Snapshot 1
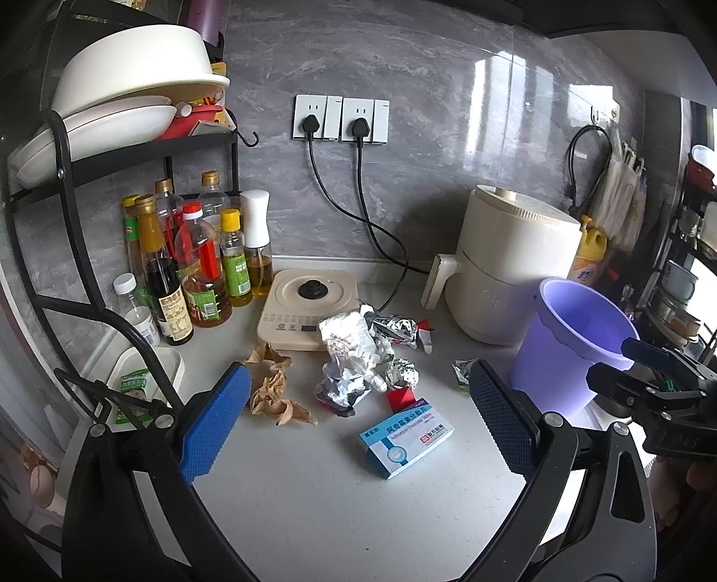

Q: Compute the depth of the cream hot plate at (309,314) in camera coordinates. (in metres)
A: 0.465
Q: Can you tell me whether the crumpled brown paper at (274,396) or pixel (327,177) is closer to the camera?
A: crumpled brown paper at (274,396)
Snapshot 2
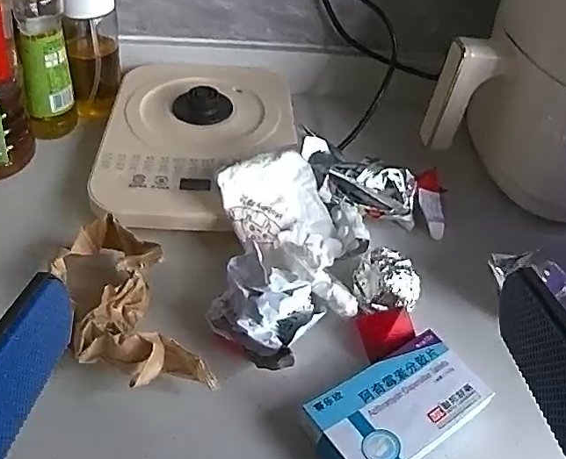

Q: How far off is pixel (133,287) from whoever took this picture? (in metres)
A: 0.330
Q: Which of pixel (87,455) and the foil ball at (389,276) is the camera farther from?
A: foil ball at (389,276)
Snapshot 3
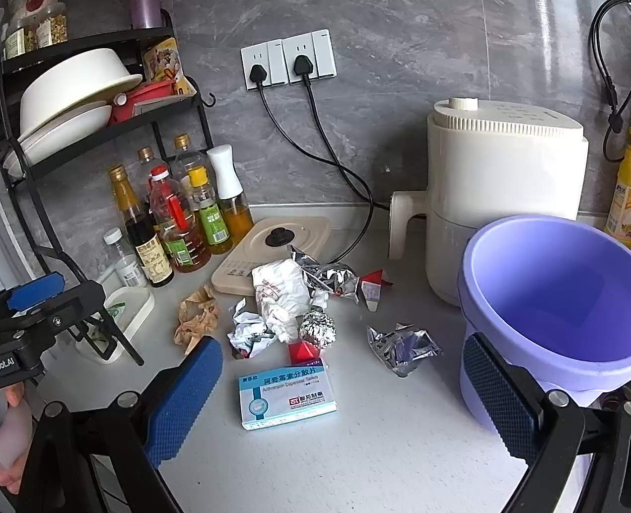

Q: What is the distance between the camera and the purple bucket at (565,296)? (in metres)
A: 0.254
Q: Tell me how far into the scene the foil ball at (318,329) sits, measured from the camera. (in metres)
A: 0.369
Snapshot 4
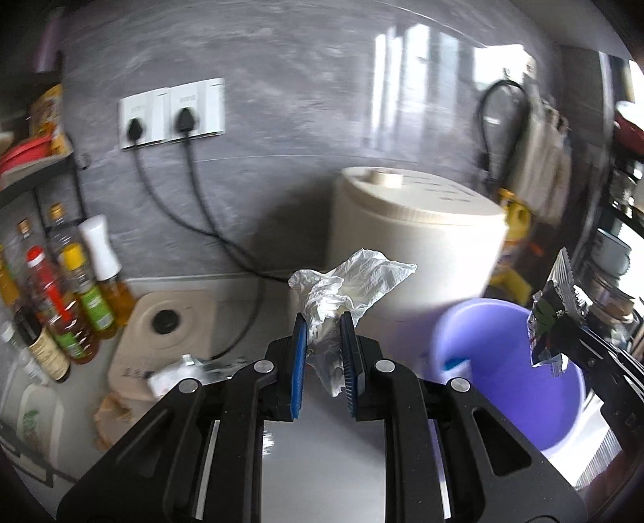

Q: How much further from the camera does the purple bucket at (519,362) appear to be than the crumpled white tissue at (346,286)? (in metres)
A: 0.085
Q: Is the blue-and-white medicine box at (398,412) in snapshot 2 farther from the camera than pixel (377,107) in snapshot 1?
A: no
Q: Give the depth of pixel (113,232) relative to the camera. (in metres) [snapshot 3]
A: 0.505
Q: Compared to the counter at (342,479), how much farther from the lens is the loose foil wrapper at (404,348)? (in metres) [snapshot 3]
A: 0.078
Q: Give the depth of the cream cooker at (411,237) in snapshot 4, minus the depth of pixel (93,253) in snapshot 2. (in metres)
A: -0.153
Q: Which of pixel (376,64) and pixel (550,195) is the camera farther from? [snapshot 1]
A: pixel (550,195)
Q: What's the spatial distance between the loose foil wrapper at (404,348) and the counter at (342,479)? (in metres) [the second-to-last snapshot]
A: 0.158
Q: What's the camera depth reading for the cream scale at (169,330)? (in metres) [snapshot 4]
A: 0.332
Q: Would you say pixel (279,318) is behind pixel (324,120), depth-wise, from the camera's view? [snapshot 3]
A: no
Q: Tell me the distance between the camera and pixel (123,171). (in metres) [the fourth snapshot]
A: 0.293
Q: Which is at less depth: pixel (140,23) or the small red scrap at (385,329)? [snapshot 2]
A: small red scrap at (385,329)
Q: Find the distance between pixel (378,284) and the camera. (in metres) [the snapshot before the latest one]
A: 0.435
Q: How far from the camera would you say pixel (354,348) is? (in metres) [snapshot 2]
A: 0.356
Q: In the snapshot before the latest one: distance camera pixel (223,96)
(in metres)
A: 0.538
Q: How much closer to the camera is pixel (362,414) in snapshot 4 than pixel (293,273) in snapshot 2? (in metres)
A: 0.273
